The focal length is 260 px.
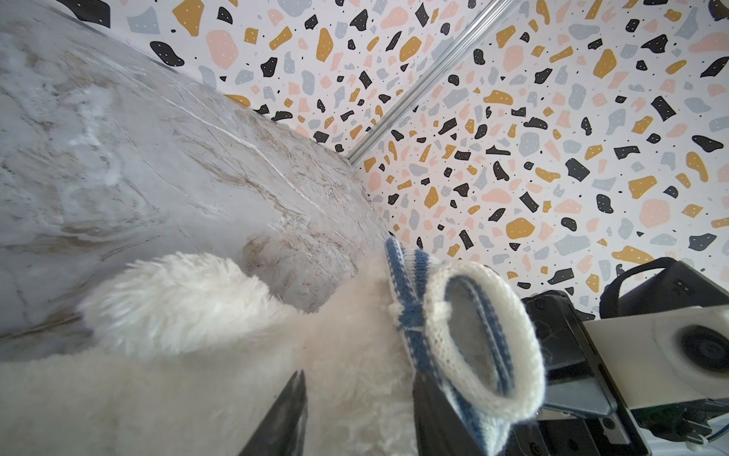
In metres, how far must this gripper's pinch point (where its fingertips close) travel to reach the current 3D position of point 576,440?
0.18

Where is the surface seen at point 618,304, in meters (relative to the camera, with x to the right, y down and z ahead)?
(0.222, 0.051, 0.219)

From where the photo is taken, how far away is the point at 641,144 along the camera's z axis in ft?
1.97

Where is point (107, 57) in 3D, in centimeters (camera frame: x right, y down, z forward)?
(-32.6, -22.1, 33.1)

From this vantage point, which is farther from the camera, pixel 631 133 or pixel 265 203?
pixel 631 133

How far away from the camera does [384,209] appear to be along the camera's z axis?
0.87 meters

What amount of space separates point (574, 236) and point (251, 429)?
0.80 meters

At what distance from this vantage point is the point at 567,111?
659 millimetres

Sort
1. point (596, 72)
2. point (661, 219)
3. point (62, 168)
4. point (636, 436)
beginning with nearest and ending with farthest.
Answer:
point (636, 436) → point (62, 168) → point (661, 219) → point (596, 72)

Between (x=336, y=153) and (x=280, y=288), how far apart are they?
559 millimetres

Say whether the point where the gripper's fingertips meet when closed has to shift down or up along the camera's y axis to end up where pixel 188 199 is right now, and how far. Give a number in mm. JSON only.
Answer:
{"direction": "up", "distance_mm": 97}

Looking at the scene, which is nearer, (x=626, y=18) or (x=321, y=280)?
(x=321, y=280)

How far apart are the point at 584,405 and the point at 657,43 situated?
0.87 metres

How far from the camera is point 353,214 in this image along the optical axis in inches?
25.61

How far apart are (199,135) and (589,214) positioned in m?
0.86

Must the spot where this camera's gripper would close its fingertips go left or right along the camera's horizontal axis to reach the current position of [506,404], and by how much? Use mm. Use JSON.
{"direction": "right", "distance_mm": 50}

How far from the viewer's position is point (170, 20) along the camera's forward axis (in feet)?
1.32

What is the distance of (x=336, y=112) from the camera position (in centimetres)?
72.3

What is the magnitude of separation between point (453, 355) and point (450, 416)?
0.096 ft

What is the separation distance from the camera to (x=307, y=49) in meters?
0.55

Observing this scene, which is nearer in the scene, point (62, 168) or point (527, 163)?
point (62, 168)

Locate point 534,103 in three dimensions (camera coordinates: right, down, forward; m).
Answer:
(0.471, -0.345, 0.689)

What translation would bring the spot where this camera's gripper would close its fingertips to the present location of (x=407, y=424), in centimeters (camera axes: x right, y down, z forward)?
(2.1, 2.0, 1.1)

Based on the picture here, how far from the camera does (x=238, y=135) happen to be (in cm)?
45.7

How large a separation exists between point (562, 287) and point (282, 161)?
2.442 feet

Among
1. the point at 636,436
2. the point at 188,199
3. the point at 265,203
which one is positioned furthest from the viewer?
the point at 265,203

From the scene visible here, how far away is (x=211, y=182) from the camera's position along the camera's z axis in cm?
35.2
